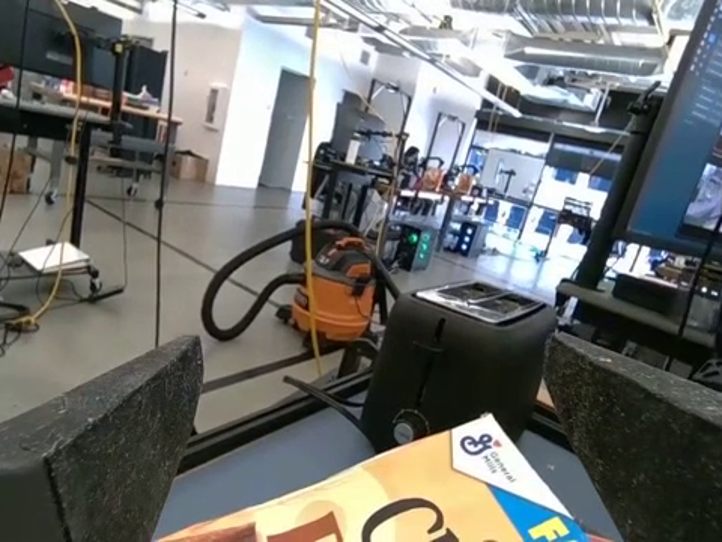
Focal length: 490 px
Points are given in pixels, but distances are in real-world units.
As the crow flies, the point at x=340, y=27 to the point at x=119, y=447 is 231 inches.
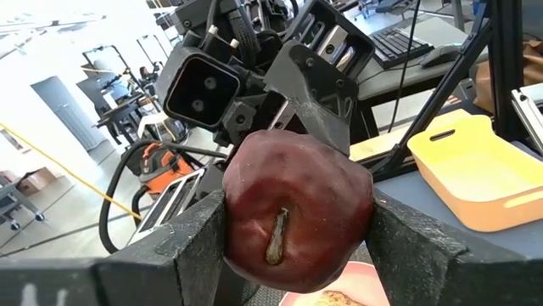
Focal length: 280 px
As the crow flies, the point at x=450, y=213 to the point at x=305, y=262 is 17 inches.
